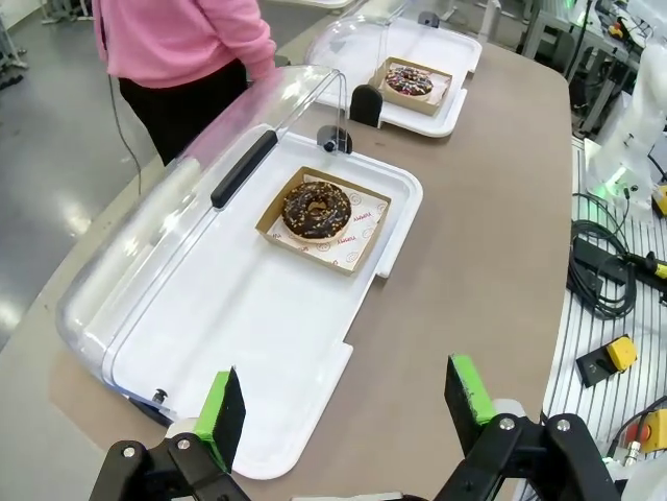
The distance from the camera to point 571,433 comes out to 0.081m.
The distance from the camera to point 530,97 comes out to 0.734m.
The distance from the camera to point 530,414 comes out to 0.394m.
